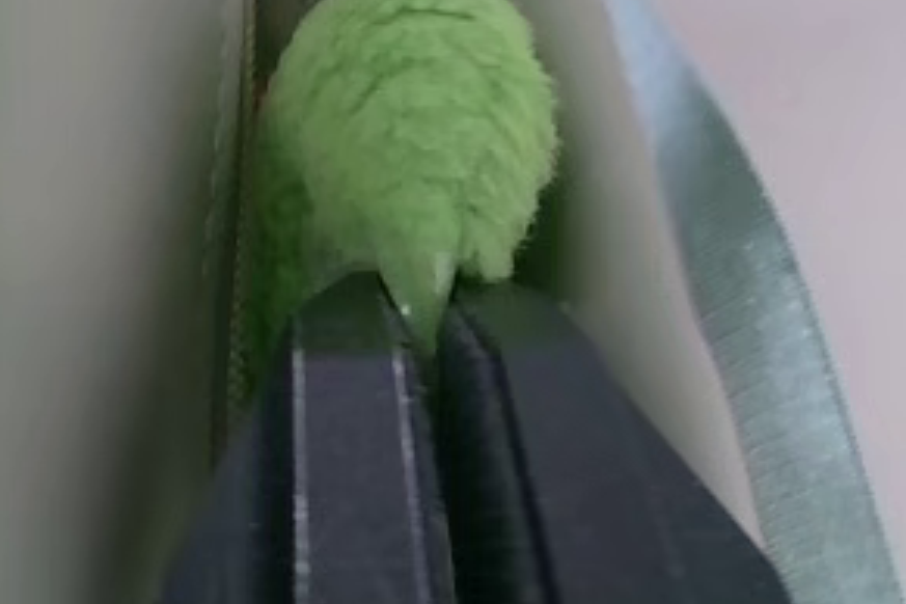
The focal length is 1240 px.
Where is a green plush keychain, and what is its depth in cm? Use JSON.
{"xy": [403, 141], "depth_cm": 9.1}
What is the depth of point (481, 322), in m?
0.081
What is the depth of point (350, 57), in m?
0.098
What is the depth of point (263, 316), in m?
0.104
